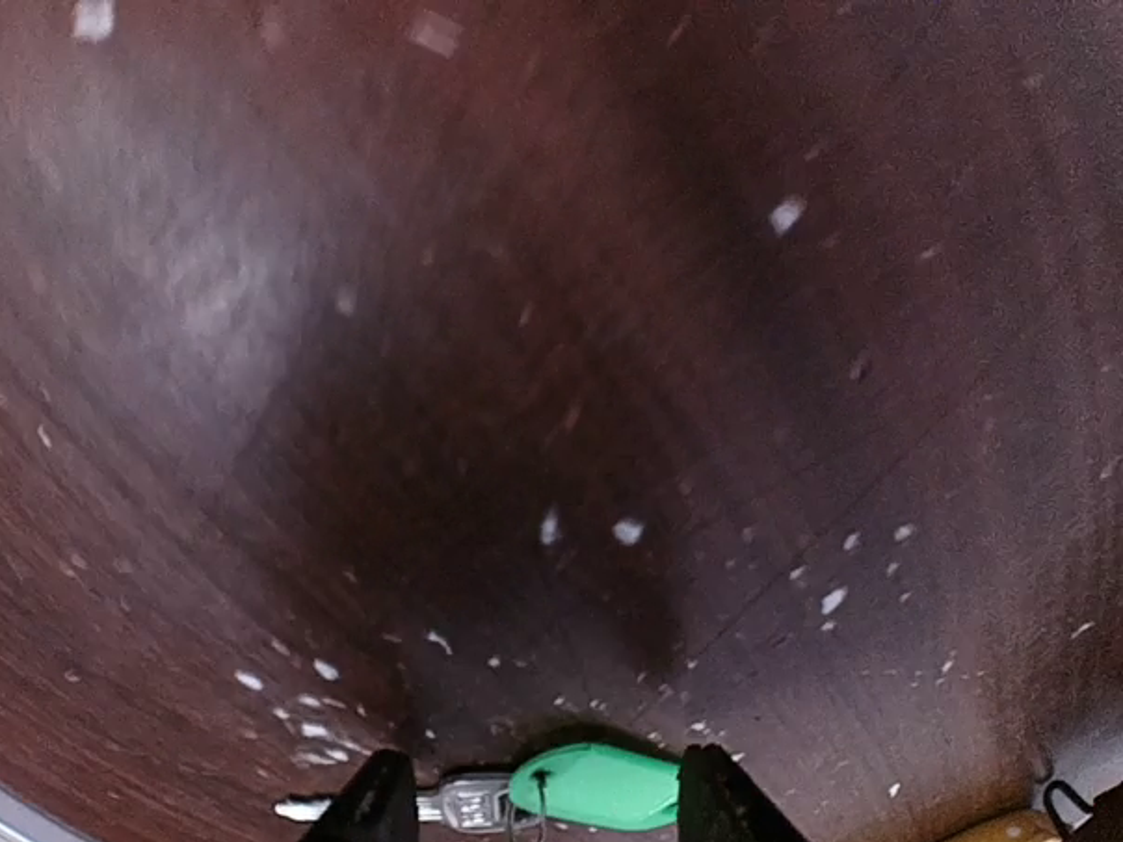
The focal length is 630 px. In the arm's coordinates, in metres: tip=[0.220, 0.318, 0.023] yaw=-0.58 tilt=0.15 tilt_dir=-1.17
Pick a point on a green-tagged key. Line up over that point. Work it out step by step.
Green-tagged key: at (599, 785)
Going straight down, the gripper lands at: (538, 728)
Error right in the image ~ 0.011 m
Error up in the image ~ -0.019 m
Image right, in the arm's axes = (cos(yaw), sin(yaw)) = (cos(-0.58), sin(-0.58)) = (0.836, -0.548)
Image up, in the arm's axes = (-sin(yaw), cos(yaw)) = (0.548, 0.836)
Move = error right * image right + error up * image up = 0.011 * (0.836, -0.548) + (-0.019) * (0.548, 0.836) = (-0.001, -0.022) m
Target = tip + move = (0.220, 0.318) + (-0.001, -0.022) = (0.219, 0.296) m
Length of the move = sqrt((-0.001)**2 + (-0.022)**2) = 0.022 m
Lined up already (within 0.02 m)? 0.022 >= 0.02, so no
